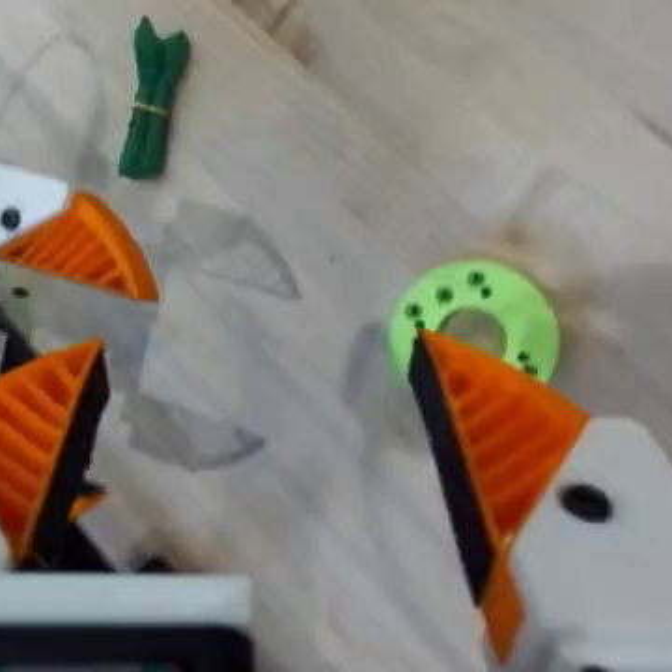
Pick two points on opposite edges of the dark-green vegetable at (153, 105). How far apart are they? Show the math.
Actual span ≈ 8.9 cm
Edges: (145, 179), (162, 38)
Span in pixels = sqrt((162 - 145)^2 + (179 - 38)^2) = 142 px
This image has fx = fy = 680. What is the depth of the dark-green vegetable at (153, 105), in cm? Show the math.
Distance = focal length * actual span / span in pixels = 680 * 8.9 / 142 = 42.6 cm
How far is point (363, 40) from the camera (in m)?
0.41
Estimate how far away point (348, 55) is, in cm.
41.2
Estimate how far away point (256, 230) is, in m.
0.44
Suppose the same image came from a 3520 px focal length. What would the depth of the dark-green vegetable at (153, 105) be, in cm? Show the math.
Distance = focal length * actual span / span in pixels = 3520 * 8.9 / 142 = 220.6 cm
